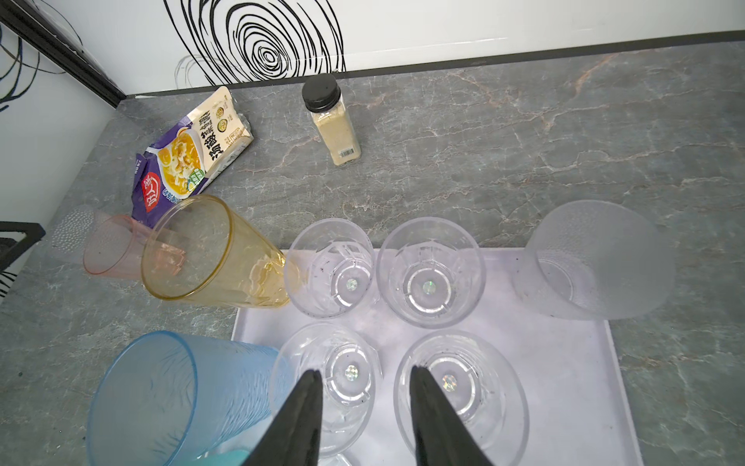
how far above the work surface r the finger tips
About 0.195m
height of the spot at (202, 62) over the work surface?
About 0.021m
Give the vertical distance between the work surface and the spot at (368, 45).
About 0.015m
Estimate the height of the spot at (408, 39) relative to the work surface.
About 0.017m
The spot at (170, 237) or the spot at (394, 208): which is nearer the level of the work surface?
The spot at (394, 208)
